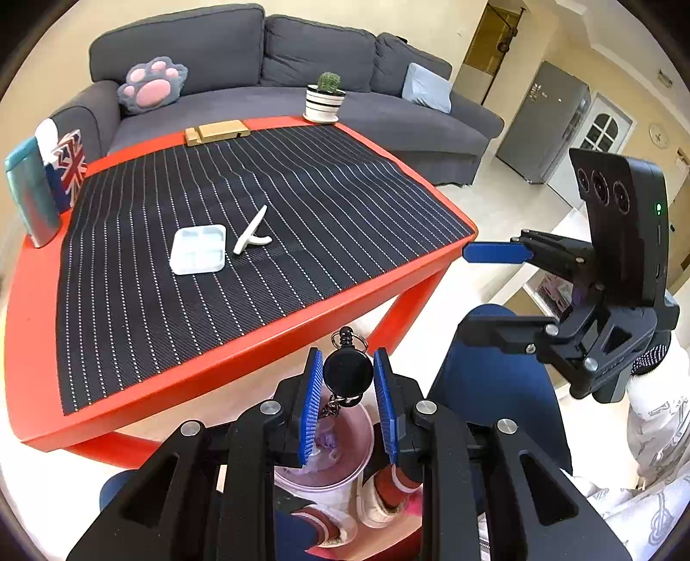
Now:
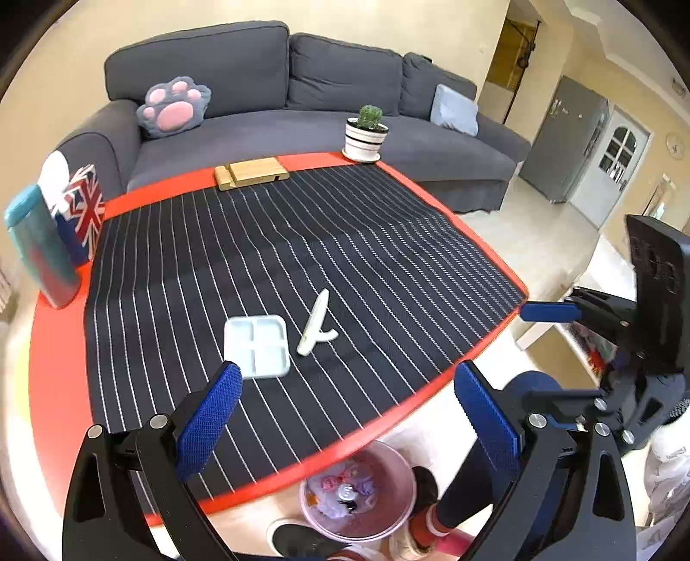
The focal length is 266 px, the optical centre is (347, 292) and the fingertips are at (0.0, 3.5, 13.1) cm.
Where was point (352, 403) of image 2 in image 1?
[278, 296]
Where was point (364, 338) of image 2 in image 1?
[297, 247]
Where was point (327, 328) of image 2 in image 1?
[262, 234]
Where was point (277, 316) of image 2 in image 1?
[220, 225]
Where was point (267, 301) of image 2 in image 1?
[215, 218]
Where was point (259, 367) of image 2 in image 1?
[198, 264]
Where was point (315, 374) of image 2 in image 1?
[247, 271]
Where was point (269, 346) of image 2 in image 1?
[210, 250]
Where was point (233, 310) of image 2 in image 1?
[184, 225]
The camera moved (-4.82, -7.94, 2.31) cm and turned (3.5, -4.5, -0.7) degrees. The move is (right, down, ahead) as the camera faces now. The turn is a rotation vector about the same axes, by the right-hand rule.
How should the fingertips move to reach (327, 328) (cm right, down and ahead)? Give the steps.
Match in image 1: (262, 234)
Lens distortion: small
Corrected for the turn = (262, 234) rotated by (-3.5, 4.5, 0.7) degrees = (286, 251)
Shift in y = 251 - 328 = -77 px
Pixels from centre = 251 - 292 = -41 px
Depth = (focal length * move down - pixels from centre * move ahead) / shift = (266 * (-7.94) - (-41) * 2.31) / (-77) = (-2112.04 - (-94.71)) / (-77) = -2017.33 / (-77) = 26.2 cm
Right of the camera = (x - centre x) * depth / focal length = (327 - 347) * 26.2 / 266 = -2.0 cm
Down from the camera = (y - centre y) * depth / focal length = (328 - 292) * 26.2 / 266 = 3.5 cm
Offset = (right, down, depth) - fingertips = (-2.0, 3.5, 26.2) - (0.0, 3.5, 13.1) = (-2.0, 0.0, 13.1) cm
Between the fingers? no
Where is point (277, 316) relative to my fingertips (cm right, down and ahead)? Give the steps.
Match in image 1: (220, 225)
Lens distortion: too large to triangulate
Depth: about 24.5 cm
Right of the camera: about -6.6 cm
Down from the camera: about 2.3 cm
Offset = (right, down, depth) - fingertips = (-6.6, 2.3, 24.5) - (0.0, 3.5, 13.1) = (-6.6, -1.2, 11.4) cm
Between the fingers? no
